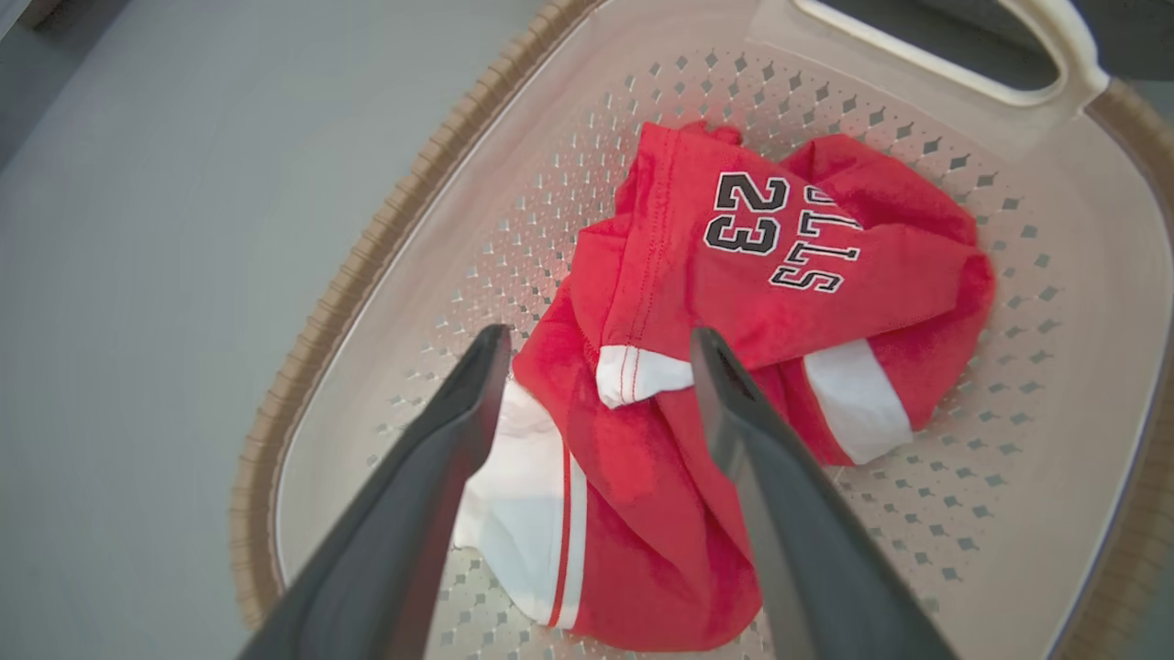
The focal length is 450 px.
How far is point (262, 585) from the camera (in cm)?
12.4
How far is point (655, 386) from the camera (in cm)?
20.1
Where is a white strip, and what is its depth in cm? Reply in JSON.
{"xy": [866, 415], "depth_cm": 20.4}
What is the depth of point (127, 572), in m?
0.302
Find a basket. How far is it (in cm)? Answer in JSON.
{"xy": [1016, 507], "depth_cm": 14.8}
